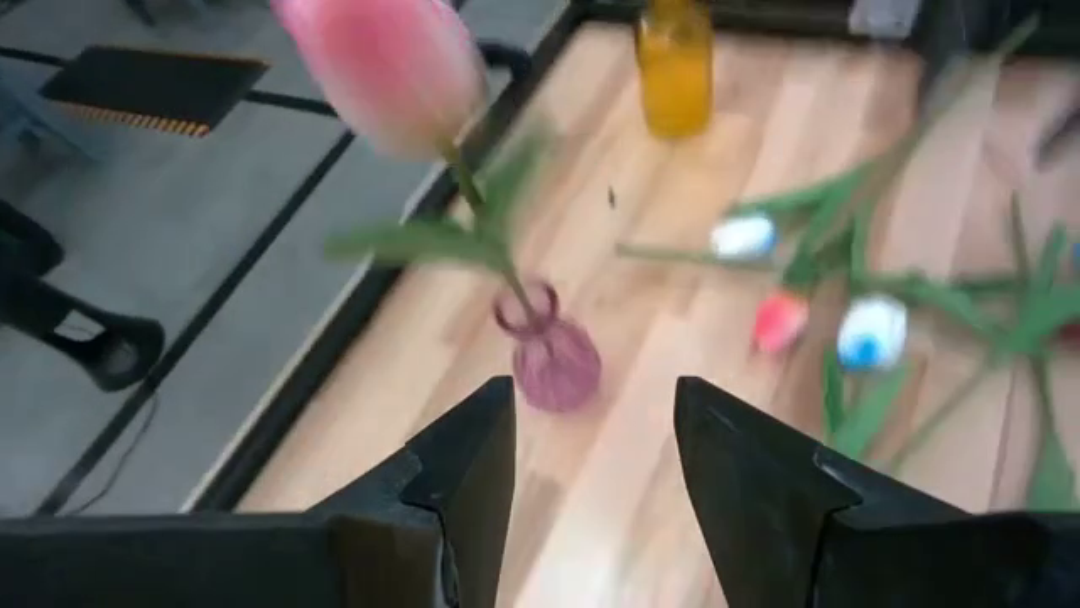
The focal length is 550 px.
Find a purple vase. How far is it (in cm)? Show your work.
Location: (557, 357)
Endpoints: (513, 360), (586, 333)
Span in the image = √((586 − 513)² + (360 − 333)²) = 78 px
Real span ≈ 5.0 cm
Depth = focal length × real span / span in the image = 550 × 5.0 / 78 = 35.3 cm
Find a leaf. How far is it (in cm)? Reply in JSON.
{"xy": [868, 416], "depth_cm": 32.5}
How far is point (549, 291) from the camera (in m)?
0.31
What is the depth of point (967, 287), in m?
0.36
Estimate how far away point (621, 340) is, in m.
0.41
